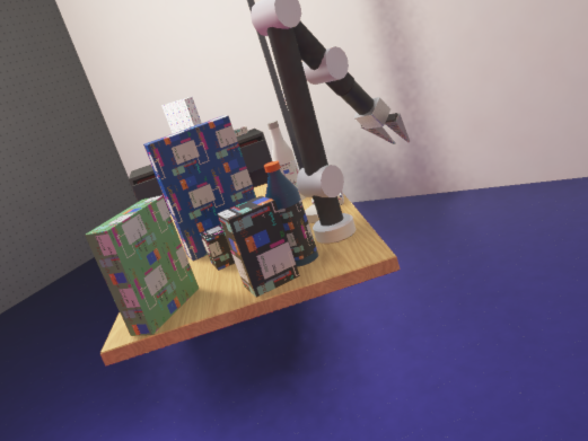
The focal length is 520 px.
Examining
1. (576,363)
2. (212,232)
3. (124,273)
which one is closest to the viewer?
(124,273)

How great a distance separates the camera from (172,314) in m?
1.004

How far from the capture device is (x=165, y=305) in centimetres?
99.0

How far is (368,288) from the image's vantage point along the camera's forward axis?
2.470 metres

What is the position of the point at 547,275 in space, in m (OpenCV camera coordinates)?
(1.019, 0.222, 2.119)

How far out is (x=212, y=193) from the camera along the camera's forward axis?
4.111ft

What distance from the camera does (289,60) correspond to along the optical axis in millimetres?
1003

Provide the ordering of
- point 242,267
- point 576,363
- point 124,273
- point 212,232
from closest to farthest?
point 124,273
point 242,267
point 212,232
point 576,363

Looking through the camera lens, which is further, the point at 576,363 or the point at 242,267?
the point at 576,363

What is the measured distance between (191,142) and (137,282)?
407 mm

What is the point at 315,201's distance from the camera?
1097mm

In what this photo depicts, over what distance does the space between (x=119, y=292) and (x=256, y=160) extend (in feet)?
5.727

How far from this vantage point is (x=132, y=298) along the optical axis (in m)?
0.929

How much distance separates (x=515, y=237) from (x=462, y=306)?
0.617 m

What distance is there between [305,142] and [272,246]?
23.2 centimetres

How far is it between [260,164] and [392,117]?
1500mm

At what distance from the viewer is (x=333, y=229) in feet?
3.564

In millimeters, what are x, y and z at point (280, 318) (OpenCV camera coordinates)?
(-64, 460, 2449)

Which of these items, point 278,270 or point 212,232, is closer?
point 278,270

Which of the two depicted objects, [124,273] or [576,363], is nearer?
[124,273]

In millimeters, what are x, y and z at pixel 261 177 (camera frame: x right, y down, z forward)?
(-177, -231, 2793)

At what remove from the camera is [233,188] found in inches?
50.11

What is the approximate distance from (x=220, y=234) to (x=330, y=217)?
24.4 cm
